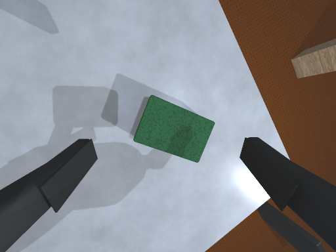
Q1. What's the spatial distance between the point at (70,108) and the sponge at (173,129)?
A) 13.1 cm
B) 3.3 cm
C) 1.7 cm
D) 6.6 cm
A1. A

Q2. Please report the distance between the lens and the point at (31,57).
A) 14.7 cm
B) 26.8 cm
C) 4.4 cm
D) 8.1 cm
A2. A

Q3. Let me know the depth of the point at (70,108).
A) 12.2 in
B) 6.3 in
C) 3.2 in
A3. B

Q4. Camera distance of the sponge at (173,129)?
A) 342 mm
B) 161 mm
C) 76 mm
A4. B

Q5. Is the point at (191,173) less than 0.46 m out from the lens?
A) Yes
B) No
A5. A

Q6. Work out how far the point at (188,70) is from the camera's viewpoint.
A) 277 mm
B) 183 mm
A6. B

